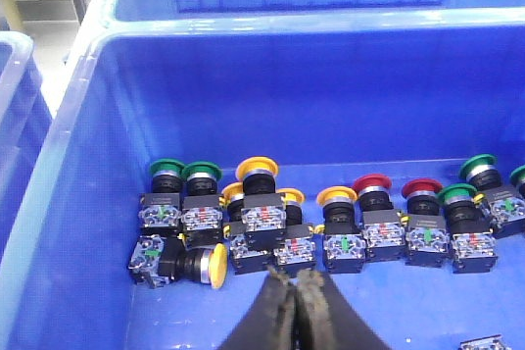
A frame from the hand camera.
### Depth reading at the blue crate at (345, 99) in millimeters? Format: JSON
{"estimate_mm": 437}

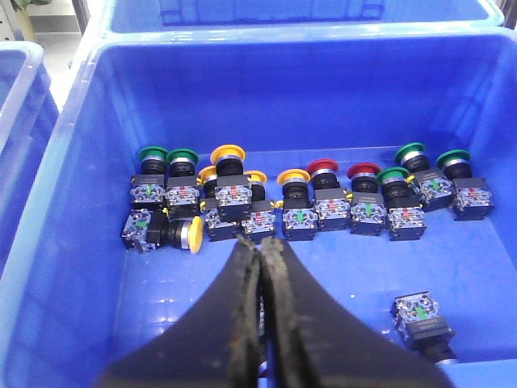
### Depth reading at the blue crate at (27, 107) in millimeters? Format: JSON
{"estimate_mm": 338}

